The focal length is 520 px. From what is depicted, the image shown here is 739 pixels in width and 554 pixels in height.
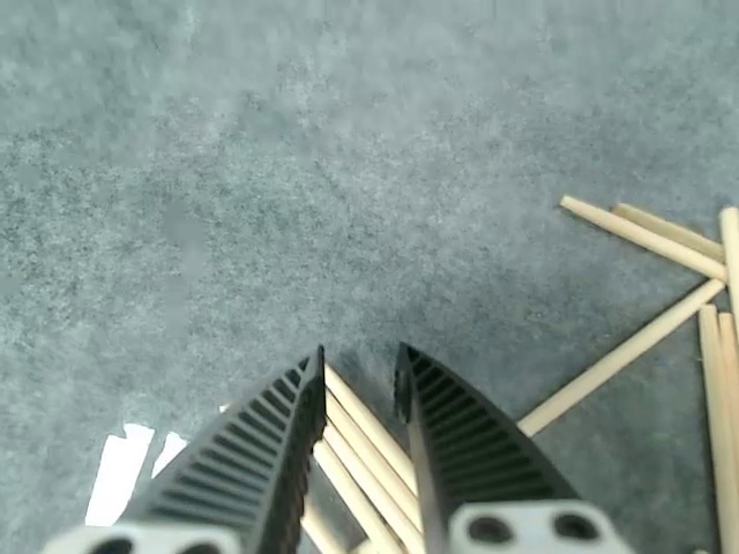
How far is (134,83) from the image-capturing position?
0.565ft

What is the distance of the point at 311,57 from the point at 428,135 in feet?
0.152

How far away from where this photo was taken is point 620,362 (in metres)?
0.162

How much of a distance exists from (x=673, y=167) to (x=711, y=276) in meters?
0.036

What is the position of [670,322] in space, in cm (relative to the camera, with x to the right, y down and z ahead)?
(9.3, 1.4, 16.1)

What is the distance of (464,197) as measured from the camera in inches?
6.59

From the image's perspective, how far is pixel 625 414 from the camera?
6.41 inches

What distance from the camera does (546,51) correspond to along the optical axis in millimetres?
170

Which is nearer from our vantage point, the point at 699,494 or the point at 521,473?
the point at 521,473

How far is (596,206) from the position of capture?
0.544ft

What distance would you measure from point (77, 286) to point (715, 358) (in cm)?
20.2

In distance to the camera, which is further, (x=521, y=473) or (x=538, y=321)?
(x=538, y=321)

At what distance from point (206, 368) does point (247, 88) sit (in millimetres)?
92

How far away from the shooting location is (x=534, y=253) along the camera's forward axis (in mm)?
166

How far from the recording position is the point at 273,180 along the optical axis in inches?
6.66

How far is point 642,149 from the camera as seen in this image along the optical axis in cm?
16.7

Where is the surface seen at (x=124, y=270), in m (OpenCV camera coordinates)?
(-0.078, -0.002, 0.169)

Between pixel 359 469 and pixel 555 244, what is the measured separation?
0.303ft

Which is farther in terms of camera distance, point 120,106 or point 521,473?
point 120,106

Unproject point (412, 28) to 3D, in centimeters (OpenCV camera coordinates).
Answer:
(1.6, -8.1, 17.2)
